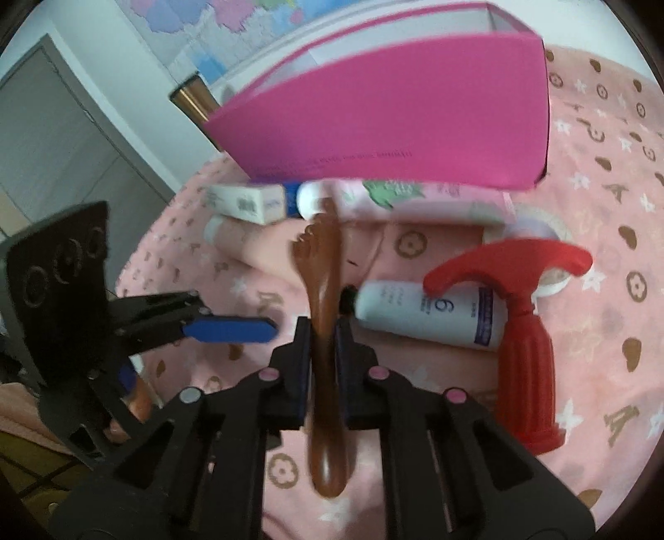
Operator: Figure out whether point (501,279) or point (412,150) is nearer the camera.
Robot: point (501,279)
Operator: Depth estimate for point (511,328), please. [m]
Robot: ~0.074 metres
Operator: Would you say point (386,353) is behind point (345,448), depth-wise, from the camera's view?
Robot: yes
